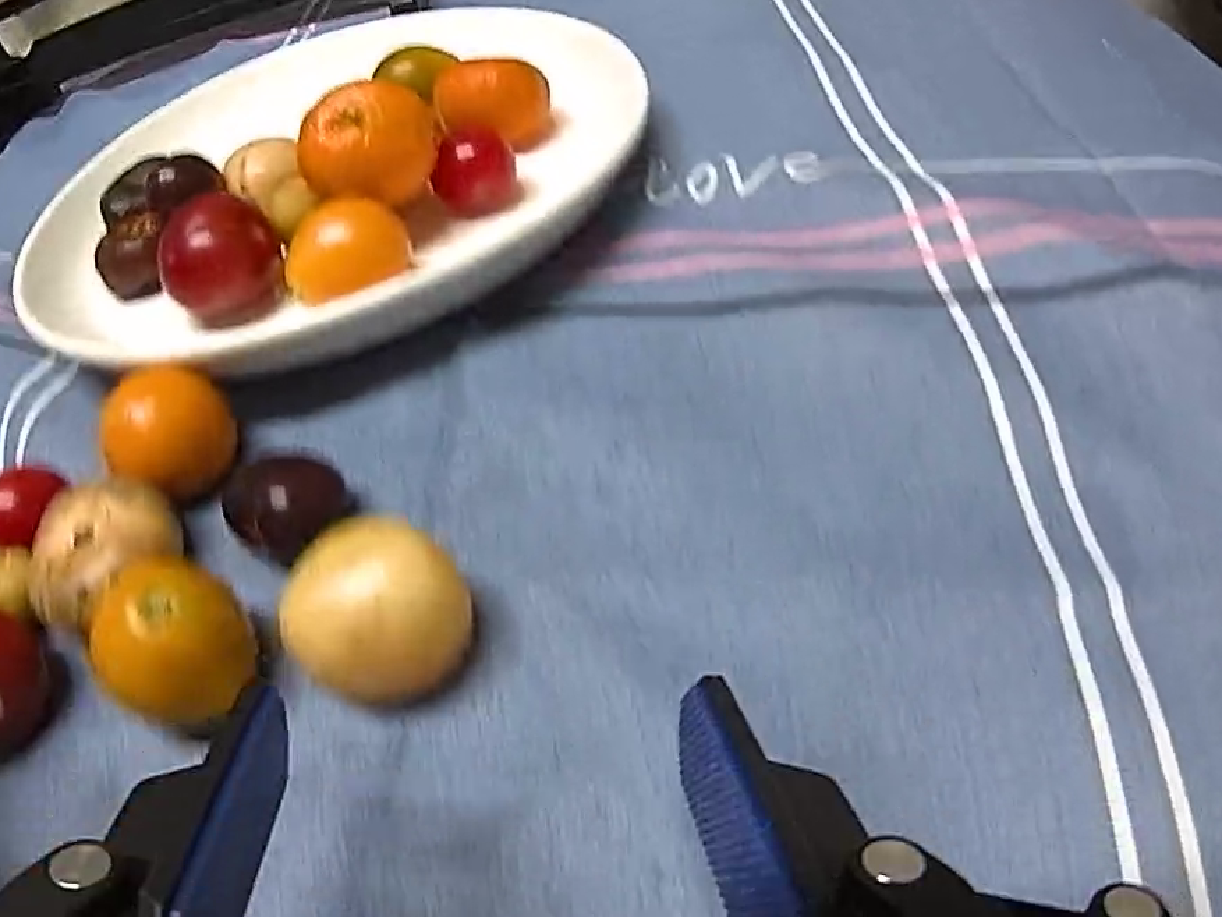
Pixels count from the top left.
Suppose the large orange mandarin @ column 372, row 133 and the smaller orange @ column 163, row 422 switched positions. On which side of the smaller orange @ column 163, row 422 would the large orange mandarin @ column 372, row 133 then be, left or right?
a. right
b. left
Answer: b.
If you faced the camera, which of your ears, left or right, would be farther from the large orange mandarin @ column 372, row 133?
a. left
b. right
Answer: a.
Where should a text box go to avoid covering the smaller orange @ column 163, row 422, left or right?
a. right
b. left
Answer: a.
